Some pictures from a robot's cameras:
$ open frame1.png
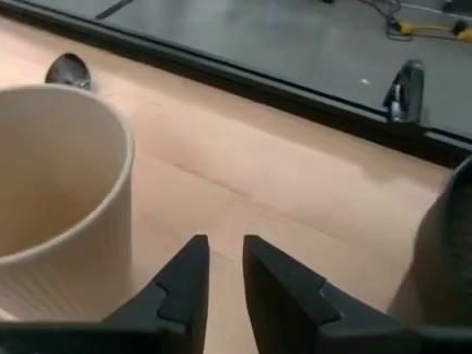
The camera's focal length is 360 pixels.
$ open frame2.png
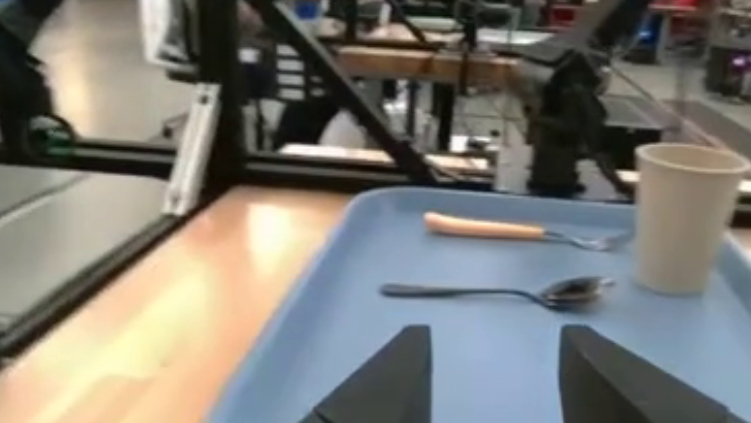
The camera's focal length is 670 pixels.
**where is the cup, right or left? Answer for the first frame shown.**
left

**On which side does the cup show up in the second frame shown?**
right

